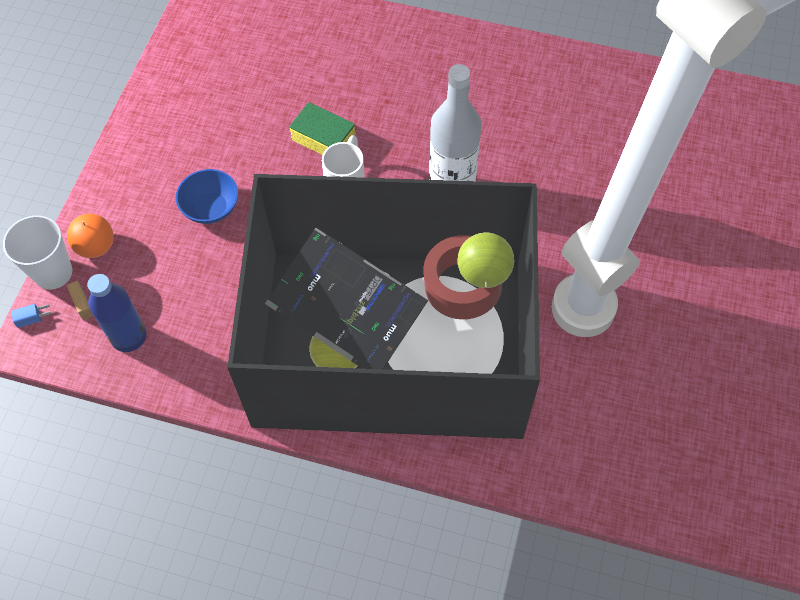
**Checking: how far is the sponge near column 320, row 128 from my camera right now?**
1.69 m

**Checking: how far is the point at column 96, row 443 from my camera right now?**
2.26 m

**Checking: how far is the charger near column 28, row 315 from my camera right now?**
1.55 m

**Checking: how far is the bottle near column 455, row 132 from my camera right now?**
1.48 m

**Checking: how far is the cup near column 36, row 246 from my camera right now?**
1.59 m

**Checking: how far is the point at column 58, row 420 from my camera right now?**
2.29 m

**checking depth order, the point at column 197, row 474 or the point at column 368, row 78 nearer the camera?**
the point at column 368, row 78

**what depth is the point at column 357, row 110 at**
1.76 m

